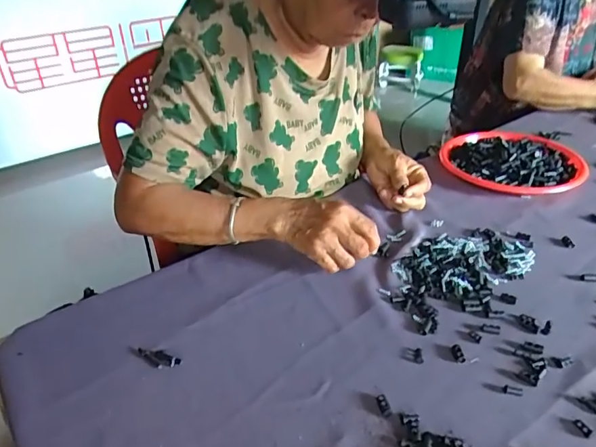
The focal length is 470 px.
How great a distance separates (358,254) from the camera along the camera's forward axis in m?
0.558

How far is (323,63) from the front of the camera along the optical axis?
0.696m

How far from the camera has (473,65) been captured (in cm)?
128.2

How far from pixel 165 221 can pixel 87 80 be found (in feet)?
6.669

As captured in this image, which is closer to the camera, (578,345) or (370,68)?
(578,345)

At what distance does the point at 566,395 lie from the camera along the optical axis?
0.437m

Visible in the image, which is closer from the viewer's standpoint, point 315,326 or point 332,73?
point 315,326

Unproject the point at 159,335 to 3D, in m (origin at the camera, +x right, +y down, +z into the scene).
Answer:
(-0.150, 0.122, 0.507)

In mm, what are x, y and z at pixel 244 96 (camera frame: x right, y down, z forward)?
(-73, -172, 634)

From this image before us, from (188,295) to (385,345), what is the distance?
0.780 ft

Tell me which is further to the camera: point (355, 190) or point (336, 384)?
point (355, 190)

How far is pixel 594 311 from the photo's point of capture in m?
0.530

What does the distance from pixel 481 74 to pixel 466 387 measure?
1.048 meters

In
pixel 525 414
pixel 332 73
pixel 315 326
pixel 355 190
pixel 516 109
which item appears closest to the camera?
pixel 525 414

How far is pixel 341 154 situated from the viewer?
75.4 cm

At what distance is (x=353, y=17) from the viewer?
559 millimetres

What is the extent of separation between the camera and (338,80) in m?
0.704

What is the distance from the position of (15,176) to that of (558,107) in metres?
2.215

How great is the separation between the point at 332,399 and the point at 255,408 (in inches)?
2.81

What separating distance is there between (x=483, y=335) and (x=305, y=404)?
20.8 cm

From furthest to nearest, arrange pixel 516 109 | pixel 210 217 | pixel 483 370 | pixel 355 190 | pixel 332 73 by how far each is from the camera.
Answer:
pixel 516 109
pixel 355 190
pixel 332 73
pixel 210 217
pixel 483 370

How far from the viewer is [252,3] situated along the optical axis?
0.638m

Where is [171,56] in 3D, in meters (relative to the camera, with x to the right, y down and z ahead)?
(-0.163, -0.215, 0.603)
